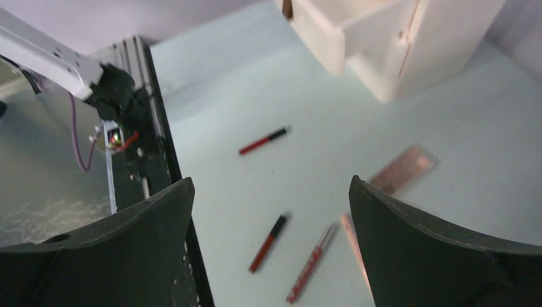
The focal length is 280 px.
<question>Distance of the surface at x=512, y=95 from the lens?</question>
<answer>20.1 inches.</answer>
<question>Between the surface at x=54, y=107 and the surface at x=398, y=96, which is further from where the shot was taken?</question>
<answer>The surface at x=54, y=107.</answer>
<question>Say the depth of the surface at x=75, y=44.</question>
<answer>28.9 inches.</answer>
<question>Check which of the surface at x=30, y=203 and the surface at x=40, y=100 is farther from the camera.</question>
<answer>The surface at x=40, y=100.</answer>
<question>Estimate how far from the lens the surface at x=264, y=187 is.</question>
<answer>20.0 inches.</answer>
